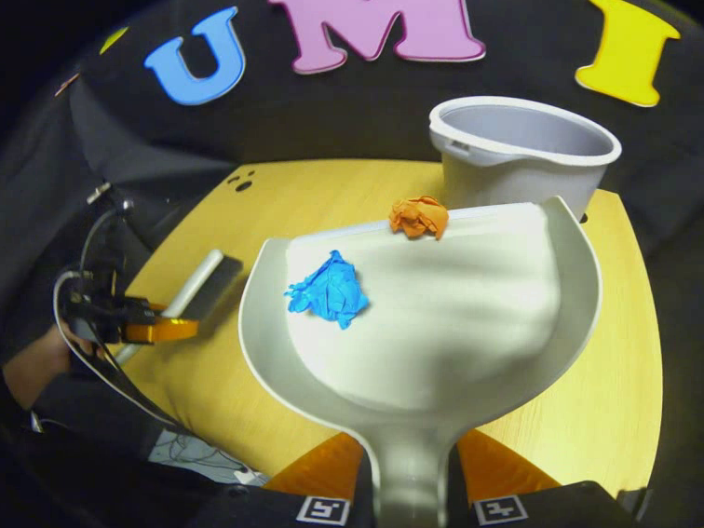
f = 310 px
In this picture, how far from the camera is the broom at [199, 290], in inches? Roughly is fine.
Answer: 11 in
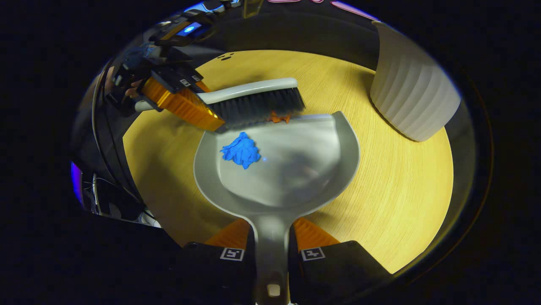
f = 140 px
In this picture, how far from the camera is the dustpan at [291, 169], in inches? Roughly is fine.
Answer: 6 in
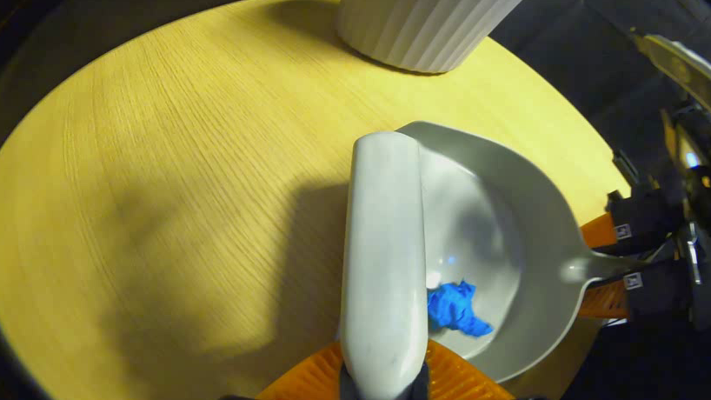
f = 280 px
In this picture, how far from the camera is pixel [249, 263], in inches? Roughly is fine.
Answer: 7 in
